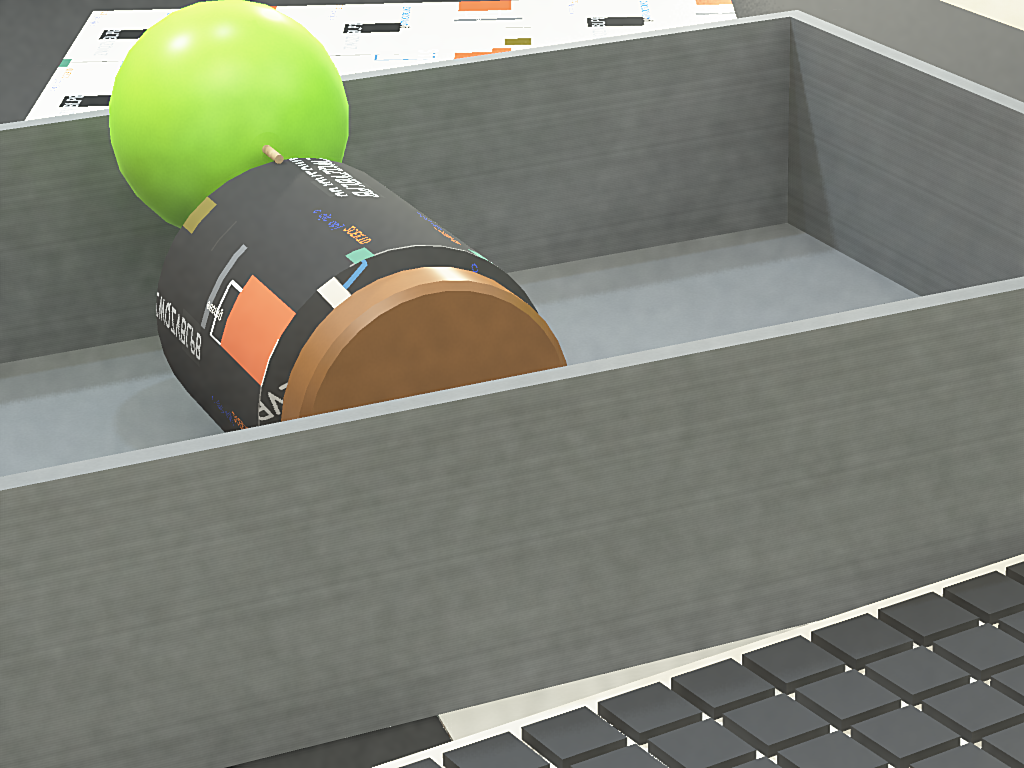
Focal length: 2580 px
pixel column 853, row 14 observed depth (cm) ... 116.2
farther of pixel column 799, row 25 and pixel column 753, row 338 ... pixel column 799, row 25
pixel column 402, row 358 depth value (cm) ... 61.4
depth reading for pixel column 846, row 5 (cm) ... 117.8
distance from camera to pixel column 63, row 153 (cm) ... 76.5
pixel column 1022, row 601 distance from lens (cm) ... 58.5
